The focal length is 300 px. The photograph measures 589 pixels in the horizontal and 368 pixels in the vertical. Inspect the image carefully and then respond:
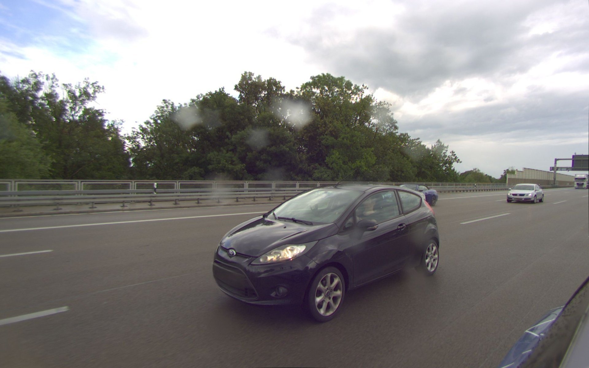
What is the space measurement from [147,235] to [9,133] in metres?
17.1

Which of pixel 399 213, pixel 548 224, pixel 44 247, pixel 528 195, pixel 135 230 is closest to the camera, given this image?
pixel 399 213

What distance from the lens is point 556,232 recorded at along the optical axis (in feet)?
29.8

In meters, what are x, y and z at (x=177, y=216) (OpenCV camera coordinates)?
(-4.62, 1.41, 12.47)

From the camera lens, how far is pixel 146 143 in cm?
4061

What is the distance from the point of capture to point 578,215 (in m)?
13.7

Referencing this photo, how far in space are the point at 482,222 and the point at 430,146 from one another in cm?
4161

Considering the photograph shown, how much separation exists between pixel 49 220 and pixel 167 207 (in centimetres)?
561

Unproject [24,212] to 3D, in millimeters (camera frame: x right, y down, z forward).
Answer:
(-10879, 1275, 12446)

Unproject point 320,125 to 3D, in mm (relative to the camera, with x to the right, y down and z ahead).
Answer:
(3890, -6936, 39816)

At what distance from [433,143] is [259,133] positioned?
2770 cm

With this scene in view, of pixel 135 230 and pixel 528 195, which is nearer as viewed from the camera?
pixel 135 230

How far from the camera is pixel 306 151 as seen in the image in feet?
140

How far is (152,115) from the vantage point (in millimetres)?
43407

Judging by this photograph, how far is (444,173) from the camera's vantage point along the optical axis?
46.7 meters

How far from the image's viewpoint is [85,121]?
4417 cm

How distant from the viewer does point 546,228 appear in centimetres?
998

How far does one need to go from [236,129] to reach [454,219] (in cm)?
3477

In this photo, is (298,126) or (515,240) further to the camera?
(298,126)

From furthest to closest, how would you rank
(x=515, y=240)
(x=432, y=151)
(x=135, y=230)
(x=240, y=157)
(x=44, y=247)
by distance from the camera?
(x=432, y=151)
(x=240, y=157)
(x=135, y=230)
(x=515, y=240)
(x=44, y=247)

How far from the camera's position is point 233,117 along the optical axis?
135 feet

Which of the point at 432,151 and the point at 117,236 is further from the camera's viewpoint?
the point at 432,151

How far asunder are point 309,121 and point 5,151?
30.7 meters
